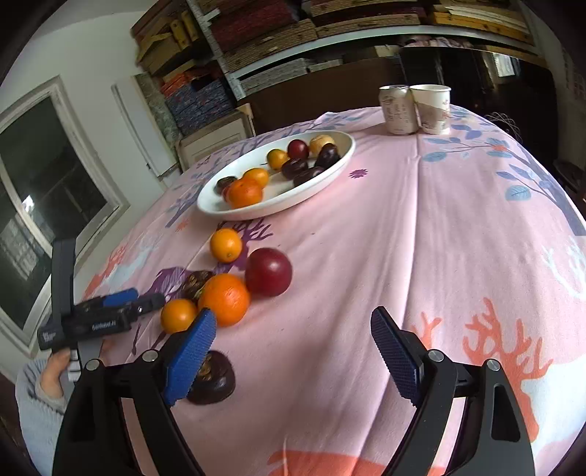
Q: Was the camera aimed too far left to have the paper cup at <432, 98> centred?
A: yes
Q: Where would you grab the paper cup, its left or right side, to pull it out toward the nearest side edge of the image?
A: right
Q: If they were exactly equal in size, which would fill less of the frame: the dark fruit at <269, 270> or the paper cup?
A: the paper cup
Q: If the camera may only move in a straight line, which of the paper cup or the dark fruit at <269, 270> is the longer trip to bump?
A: the paper cup
